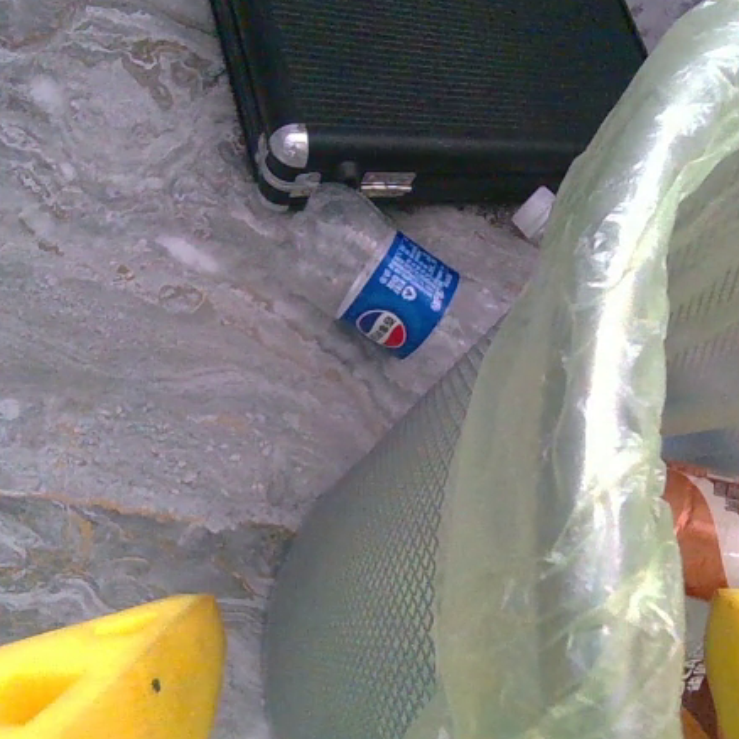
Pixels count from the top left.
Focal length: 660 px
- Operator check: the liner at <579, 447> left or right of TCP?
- right
